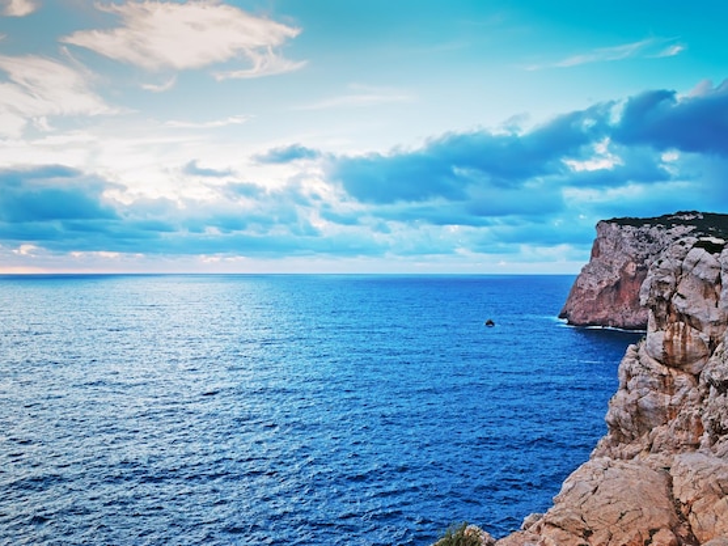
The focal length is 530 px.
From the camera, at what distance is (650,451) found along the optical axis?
38.3 meters

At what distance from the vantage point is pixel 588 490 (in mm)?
21320

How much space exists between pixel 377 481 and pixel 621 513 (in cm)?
3482

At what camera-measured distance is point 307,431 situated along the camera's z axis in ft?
214

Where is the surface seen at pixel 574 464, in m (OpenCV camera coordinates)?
(21.78, 19.88, 55.53)

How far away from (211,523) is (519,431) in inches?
1509

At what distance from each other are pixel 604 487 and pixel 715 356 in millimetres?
20763

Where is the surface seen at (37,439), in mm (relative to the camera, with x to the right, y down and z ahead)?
(-37690, 19186, 59563)

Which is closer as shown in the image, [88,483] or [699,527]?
[699,527]

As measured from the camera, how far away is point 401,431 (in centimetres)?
6568

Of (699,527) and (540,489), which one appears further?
(540,489)

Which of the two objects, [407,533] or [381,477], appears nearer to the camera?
[407,533]

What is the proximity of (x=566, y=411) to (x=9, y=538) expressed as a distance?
6434 centimetres

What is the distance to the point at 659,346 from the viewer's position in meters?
41.4

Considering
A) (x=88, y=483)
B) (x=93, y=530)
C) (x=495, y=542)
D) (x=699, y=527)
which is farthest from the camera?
(x=88, y=483)

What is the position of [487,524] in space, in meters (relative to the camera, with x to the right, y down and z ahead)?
(10.12, 20.65, 43.63)

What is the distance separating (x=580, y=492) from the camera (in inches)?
843

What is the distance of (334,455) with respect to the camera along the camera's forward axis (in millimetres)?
57949

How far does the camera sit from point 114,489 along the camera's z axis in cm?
4856

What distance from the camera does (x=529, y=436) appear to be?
63398 millimetres

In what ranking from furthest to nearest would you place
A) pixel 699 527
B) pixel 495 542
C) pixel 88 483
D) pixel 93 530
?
pixel 88 483
pixel 93 530
pixel 495 542
pixel 699 527

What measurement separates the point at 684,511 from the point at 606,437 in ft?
90.2

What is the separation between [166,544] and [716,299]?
149 ft
